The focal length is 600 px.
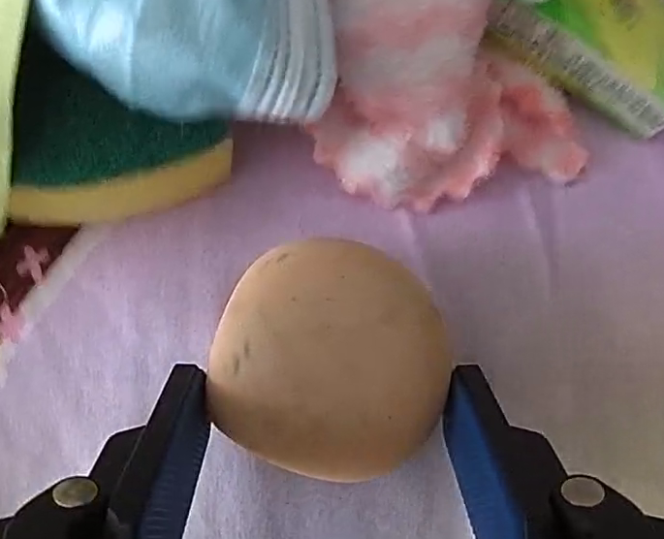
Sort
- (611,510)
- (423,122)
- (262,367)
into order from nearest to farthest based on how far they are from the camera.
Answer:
(611,510) < (262,367) < (423,122)

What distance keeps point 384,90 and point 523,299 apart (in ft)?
0.201

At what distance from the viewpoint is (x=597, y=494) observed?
0.075 metres

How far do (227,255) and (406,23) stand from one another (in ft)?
0.229

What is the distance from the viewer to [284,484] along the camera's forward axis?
131 mm

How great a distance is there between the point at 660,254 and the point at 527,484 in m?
0.095

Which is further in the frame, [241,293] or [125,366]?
[125,366]

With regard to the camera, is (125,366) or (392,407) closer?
(392,407)

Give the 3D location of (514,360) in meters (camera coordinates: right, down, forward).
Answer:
(0.044, 0.022, 0.139)

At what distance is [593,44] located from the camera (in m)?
0.130

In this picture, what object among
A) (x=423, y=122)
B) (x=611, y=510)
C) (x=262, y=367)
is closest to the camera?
(x=611, y=510)

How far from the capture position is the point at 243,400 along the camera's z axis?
0.109 meters

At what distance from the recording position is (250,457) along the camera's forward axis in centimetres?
13.3

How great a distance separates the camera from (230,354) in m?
0.110

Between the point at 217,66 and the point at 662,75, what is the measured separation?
0.377 ft

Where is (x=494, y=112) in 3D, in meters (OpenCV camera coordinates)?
(0.040, -0.038, 0.137)

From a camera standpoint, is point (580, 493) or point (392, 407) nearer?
point (580, 493)

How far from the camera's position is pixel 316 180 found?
15.2 centimetres

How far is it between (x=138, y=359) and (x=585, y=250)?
0.117m

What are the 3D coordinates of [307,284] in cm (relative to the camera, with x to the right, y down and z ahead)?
(-0.5, 0.3, 11.1)

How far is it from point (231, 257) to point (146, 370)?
35 mm

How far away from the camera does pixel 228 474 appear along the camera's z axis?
0.433 ft

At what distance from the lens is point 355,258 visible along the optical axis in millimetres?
115
